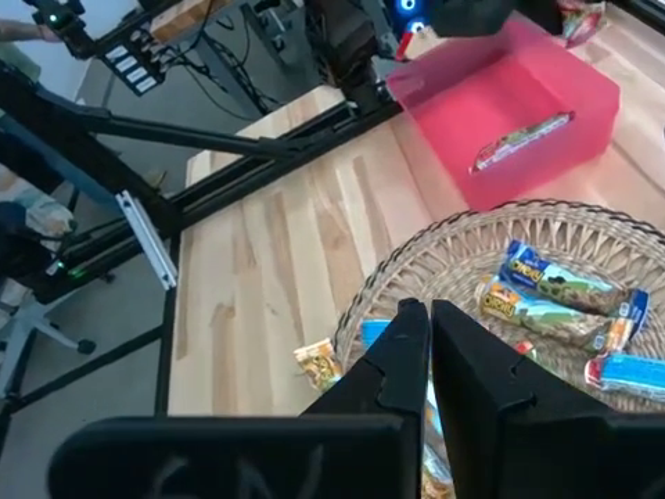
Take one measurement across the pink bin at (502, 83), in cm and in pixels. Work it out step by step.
Physical span: about 20.5 cm
Edges: (431, 145), (586, 65)
Apparent span = sqrt((586 - 431)^2 + (145 - 65)^2) = 174 px
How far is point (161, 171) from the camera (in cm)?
257.5
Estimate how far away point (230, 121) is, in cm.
201.2
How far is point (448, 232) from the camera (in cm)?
50.2
